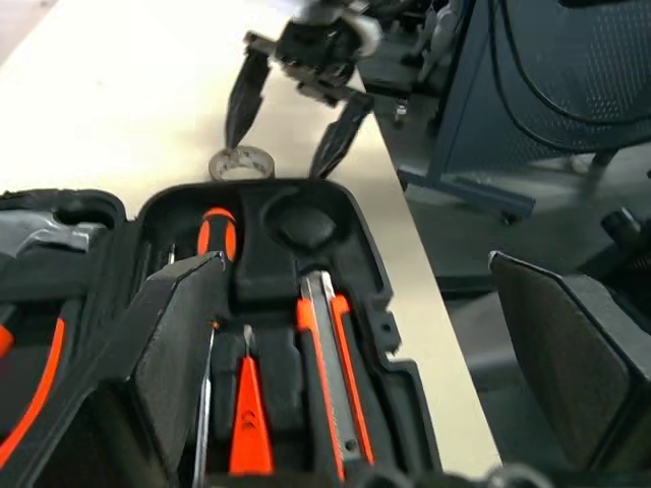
Query: Tell me the distance between the point at 130,264 and the point at 428,428. Use metres. Leave out the unit.
Result: 0.172
Query: More than 0.4 metres between the camera and the point at 428,428? Yes or no?
Result: no
Query: Which one is less deep in the scene, the point at 381,341 or the point at 613,390?
Result: point at 613,390
Query: what depth is the point at 130,264 at
Use metres. Leave out the unit.
Result: 0.218
Query: How far does the point at 227,241 sit from the point at 176,329 in metres? Leave out the unit.
Result: 0.174
